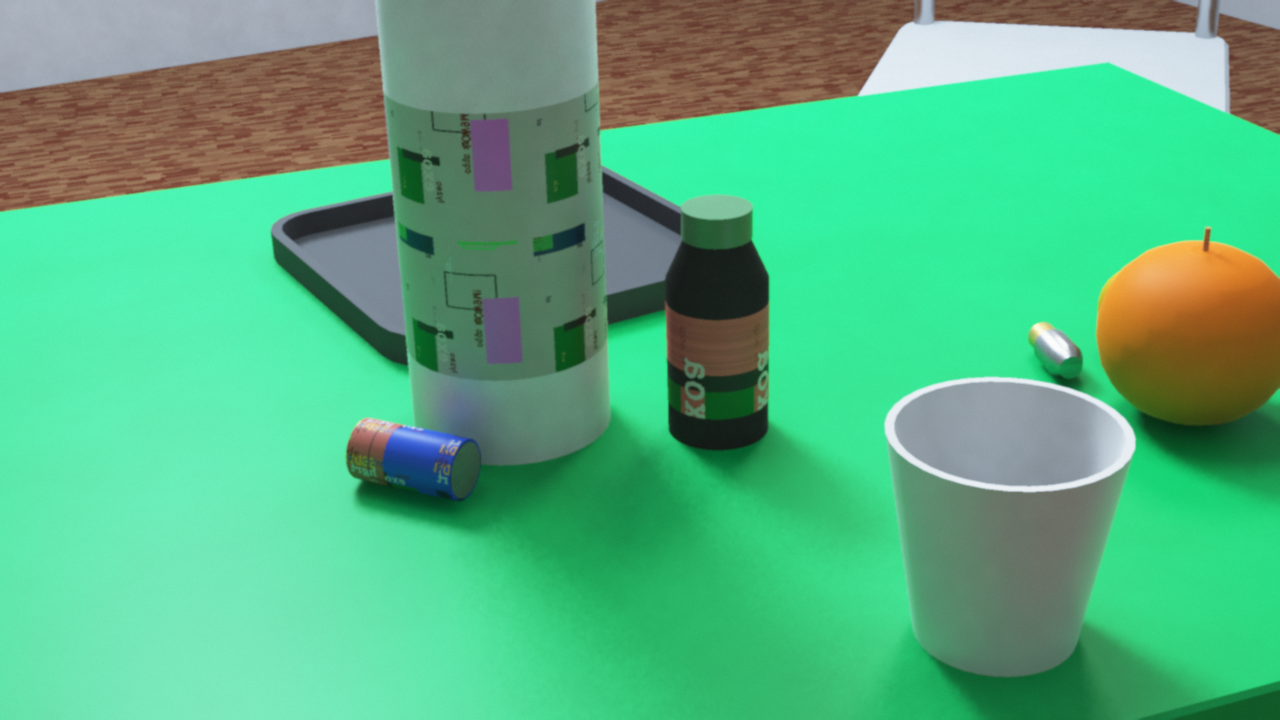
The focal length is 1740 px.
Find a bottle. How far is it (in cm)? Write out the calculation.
Pixel: (717, 328)
Endpoints: (717, 195), (717, 449)
Span in pixels = 449 - 195 = 254 px
Physical span ≈ 10.9 cm
Distance = focal length * physical span / span in pixels = 1740 * 10.9 / 254 = 74.7 cm
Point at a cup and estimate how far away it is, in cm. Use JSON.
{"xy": [1000, 542], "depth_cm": 56.1}
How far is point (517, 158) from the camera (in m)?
0.68
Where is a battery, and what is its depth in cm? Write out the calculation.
Pixel: (413, 459)
Endpoints: (347, 445), (479, 473)
Span in pixels = sqrt((479 - 347)^2 + (473 - 445)^2) = 135 px
Physical span ≈ 5.6 cm
Distance = focal length * physical span / span in pixels = 1740 * 5.6 / 135 = 72.2 cm
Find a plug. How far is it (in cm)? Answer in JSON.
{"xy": [1056, 351], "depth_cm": 79.3}
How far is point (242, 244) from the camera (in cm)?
98.4
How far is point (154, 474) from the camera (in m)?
0.74
